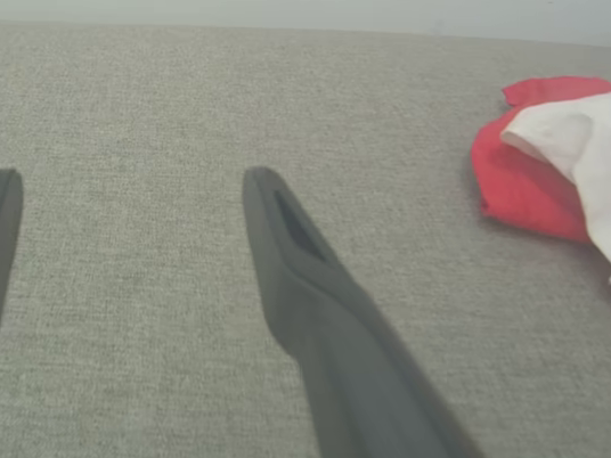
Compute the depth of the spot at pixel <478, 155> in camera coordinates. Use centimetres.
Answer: About 29.2 centimetres from the camera.
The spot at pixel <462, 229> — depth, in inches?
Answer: I'd say 10.7 inches.
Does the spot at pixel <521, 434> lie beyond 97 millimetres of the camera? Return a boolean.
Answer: True
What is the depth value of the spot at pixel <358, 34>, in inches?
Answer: Depth: 17.7 inches.
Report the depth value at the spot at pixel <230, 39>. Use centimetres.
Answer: It's roughly 41.4 centimetres from the lens.
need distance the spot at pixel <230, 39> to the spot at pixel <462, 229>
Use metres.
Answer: I get 0.235 metres.
